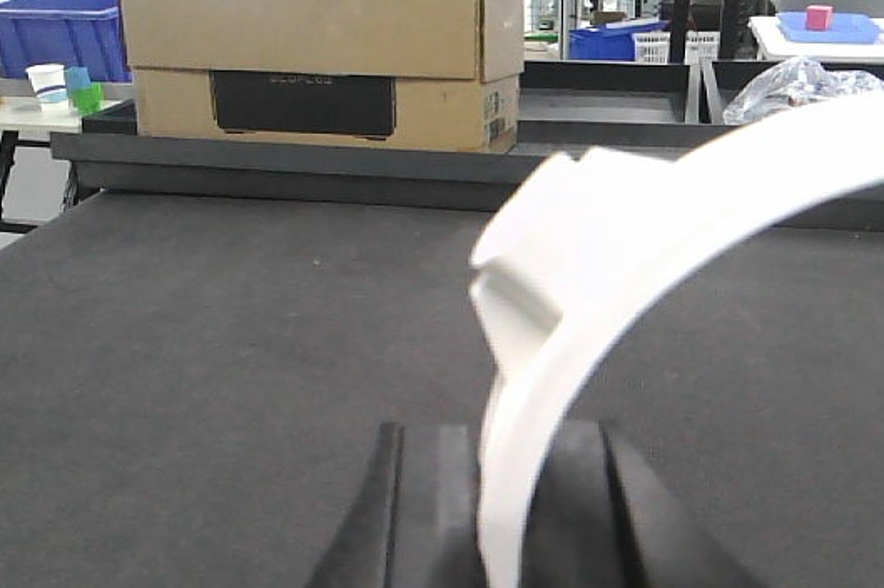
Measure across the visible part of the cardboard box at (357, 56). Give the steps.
Actual span ≈ 50.1 cm
Endpoints: (127, 55), (521, 58)
Apparent span = √((521 - 127)² + (58 - 55)²) = 394 px
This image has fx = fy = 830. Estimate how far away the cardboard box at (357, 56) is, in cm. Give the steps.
Distance from the camera = focal length · actual span / apparent span = 830 · 50.1 / 394 = 105.5 cm
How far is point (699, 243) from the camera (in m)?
0.083
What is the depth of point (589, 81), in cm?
172.9
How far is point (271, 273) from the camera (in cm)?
88.9
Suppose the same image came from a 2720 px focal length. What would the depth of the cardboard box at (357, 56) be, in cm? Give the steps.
Distance from the camera = focal length · actual span / apparent span = 2720 · 50.1 / 394 = 345.9 cm
